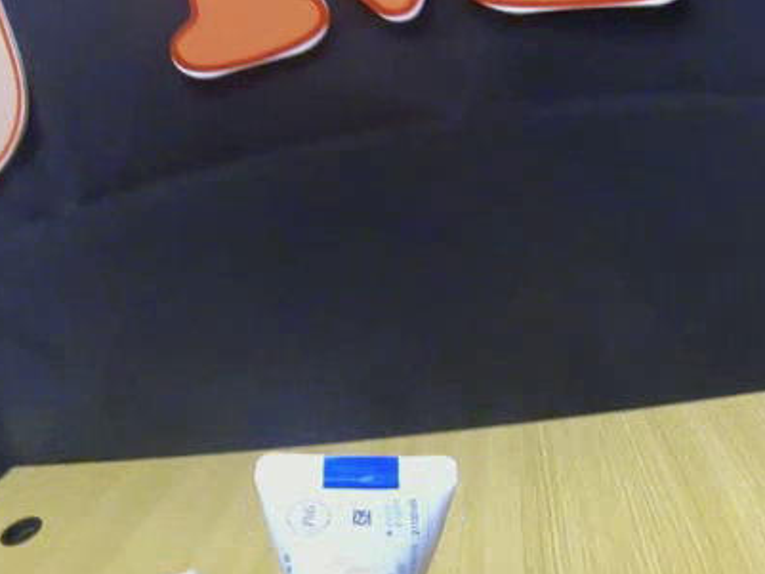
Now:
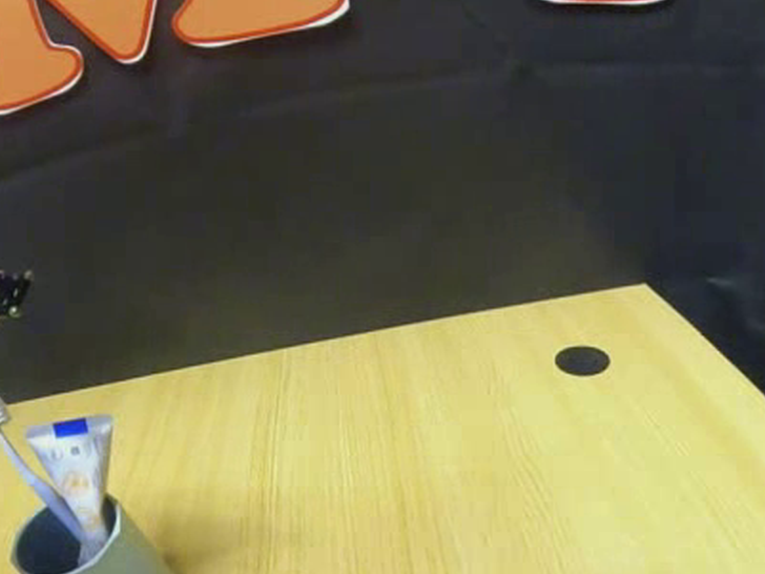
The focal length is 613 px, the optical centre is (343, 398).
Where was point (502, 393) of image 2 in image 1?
out of view
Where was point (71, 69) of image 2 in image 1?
[313, 22]
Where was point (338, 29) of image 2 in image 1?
[673, 15]
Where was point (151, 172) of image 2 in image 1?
[416, 173]
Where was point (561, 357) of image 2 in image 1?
out of view
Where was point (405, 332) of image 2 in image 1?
[702, 411]
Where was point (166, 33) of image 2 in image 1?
out of view
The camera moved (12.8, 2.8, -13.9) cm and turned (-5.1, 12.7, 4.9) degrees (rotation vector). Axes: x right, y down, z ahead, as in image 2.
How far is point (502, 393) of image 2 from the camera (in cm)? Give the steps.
Same point in image 1: out of view, so can't triangulate
Depth by eye ≈ 52.2 cm
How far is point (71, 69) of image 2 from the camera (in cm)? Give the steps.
Same point in image 1: (313, 22)
Lens distortion: too large to triangulate
Depth by eye ≈ 44.3 cm
